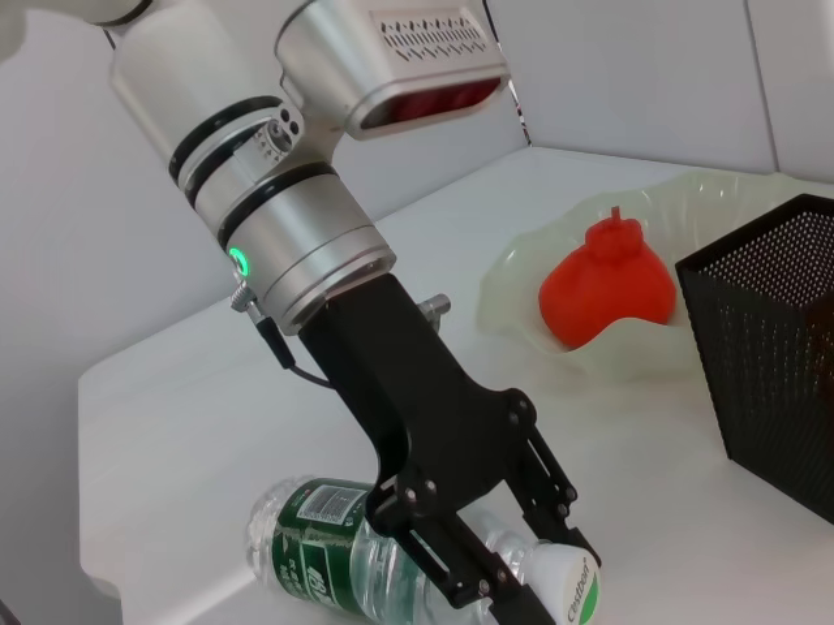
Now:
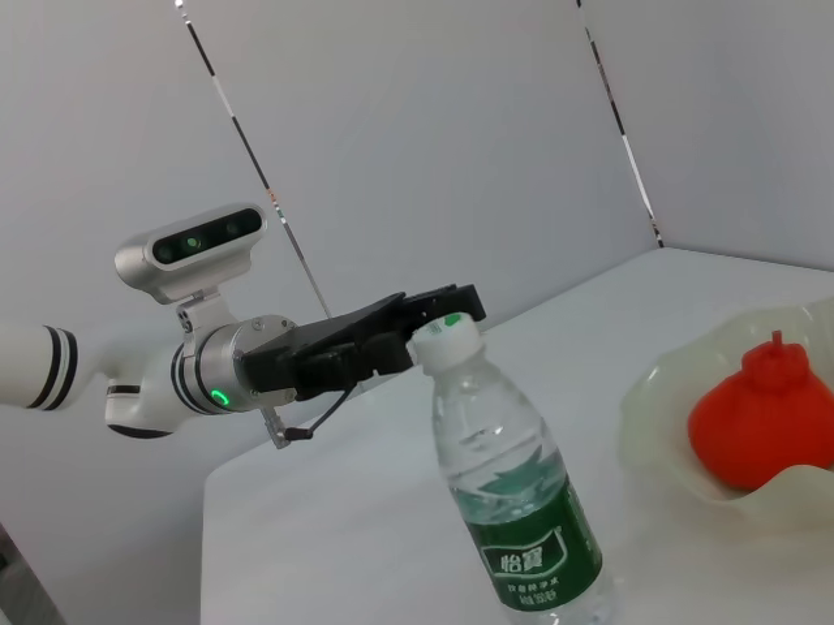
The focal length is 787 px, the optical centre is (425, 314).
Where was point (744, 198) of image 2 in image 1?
[603, 96]
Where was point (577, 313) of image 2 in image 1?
[450, 208]
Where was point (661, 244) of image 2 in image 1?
[530, 143]
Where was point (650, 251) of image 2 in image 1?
[519, 150]
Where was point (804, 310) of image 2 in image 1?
[645, 194]
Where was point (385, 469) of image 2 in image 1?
[262, 355]
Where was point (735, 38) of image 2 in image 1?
out of view
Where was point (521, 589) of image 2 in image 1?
hidden
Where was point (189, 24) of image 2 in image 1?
out of view
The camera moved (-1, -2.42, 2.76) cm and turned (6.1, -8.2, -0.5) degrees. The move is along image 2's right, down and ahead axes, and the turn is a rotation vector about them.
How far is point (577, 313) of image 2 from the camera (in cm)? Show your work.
In image 1: (450, 208)
Lens distortion: small
Without the rotation = (450, 208) rotated by (-6.1, 8.2, 0.5) degrees = (564, 292)
Shift in y = 292 - 313 = -21 px
Pixels from centre = 292 - 314 = -22 px
Depth = (focal length × move down - pixels from centre × move ahead) / shift = (787 × (-2.42) - (-22) × 2.76) / (-21) = (-1904.54 - (-60.72)) / (-21) = -1843.82 / (-21) = 87.8 cm
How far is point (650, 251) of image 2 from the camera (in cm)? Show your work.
In image 1: (519, 150)
Lens distortion: small
Without the rotation = (519, 150) rotated by (-6.1, 8.2, 0.5) degrees = (635, 234)
Shift in y = 234 - 251 = -17 px
Pixels from centre = 234 - 314 = -80 px
Depth = (focal length × move down - pixels from centre × move ahead) / shift = (787 × (-2.42) - (-80) × 2.76) / (-17) = (-1904.54 - (-220.8)) / (-17) = -1683.74 / (-17) = 99.0 cm
